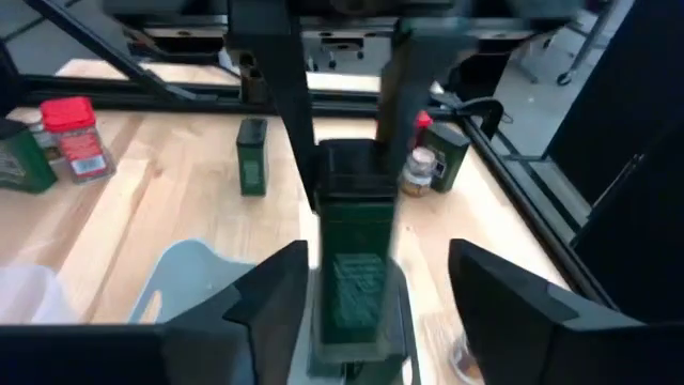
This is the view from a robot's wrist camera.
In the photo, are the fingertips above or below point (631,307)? Above
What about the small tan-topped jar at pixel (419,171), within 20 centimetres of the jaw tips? No
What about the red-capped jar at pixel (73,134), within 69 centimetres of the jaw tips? Yes
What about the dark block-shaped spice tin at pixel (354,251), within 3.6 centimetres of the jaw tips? Yes
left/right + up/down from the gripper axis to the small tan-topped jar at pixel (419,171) 8.6 centimetres right, 7.6 centimetres down
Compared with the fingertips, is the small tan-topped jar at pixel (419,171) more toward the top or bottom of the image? Top
